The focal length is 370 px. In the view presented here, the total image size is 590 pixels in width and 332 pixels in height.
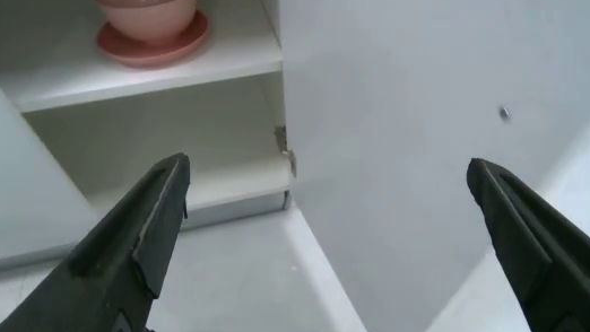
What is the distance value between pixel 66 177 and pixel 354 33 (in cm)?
49.4

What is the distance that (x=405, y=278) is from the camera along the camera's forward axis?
408mm

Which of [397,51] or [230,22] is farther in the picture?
[230,22]

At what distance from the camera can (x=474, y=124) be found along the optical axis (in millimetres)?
244

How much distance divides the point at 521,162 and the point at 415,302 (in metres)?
0.24

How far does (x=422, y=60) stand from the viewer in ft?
0.89

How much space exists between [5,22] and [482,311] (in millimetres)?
993

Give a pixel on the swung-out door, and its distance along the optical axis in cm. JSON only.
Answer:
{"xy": [440, 121], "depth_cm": 27.4}

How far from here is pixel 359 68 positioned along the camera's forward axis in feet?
1.16

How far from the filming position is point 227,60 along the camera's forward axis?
1.793 ft

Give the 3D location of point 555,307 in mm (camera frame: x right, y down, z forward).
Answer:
(59, 32, 82)

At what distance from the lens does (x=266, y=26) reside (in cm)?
61.1

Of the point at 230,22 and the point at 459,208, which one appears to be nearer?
the point at 459,208

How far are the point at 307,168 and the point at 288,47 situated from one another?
0.19 m

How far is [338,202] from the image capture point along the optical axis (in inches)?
20.64

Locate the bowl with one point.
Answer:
[147,1]

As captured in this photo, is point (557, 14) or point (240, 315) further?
point (240, 315)

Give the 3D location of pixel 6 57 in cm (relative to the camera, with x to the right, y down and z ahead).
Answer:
(-42.6, -16.1, 56.2)

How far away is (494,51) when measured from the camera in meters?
0.21
